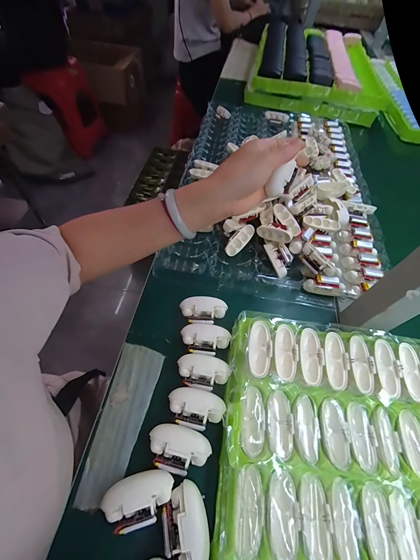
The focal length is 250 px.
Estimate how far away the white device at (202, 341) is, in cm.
33.0
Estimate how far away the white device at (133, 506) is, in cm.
24.0
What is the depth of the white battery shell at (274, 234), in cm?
40.3
